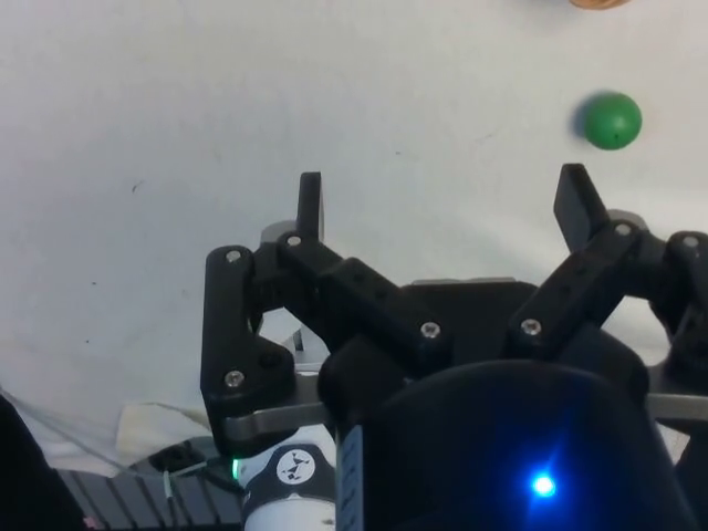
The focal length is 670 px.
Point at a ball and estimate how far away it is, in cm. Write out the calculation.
Position in the image: (612, 121)
Edge pixels: (613, 93), (613, 149)
Span in the image = 149 − 93 = 56 px
Real span ≈ 4.2 cm
Depth = focal length × real span ÷ span in the image = 670 × 4.2 ÷ 56 = 50.2 cm
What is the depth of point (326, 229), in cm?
61.9
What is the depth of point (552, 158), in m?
0.572
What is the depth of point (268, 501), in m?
0.640
